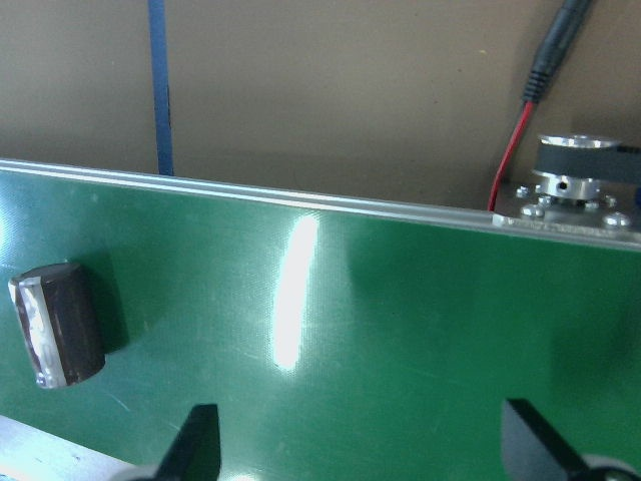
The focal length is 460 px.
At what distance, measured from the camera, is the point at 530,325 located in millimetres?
154

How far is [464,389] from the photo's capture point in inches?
6.62

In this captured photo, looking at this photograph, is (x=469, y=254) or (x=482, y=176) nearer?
(x=469, y=254)

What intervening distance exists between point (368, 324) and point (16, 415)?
230 mm

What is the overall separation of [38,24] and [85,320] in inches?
7.36

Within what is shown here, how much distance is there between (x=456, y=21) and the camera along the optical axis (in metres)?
0.201

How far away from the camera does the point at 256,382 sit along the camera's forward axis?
200 millimetres

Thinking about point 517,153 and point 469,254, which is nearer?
point 469,254

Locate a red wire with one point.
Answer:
(510, 150)

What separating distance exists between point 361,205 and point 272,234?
36 millimetres

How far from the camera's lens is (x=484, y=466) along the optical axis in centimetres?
17.4

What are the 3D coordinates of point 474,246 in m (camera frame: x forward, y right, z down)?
(0.154, 0.049, 0.003)

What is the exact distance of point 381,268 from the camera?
6.59 inches

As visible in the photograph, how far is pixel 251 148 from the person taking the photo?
250mm

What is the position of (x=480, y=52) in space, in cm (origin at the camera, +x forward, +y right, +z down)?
(20.1, 6.7, -8.0)

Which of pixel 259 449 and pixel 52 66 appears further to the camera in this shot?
pixel 52 66

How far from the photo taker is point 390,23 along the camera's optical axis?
0.689 feet

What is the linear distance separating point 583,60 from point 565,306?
0.349ft
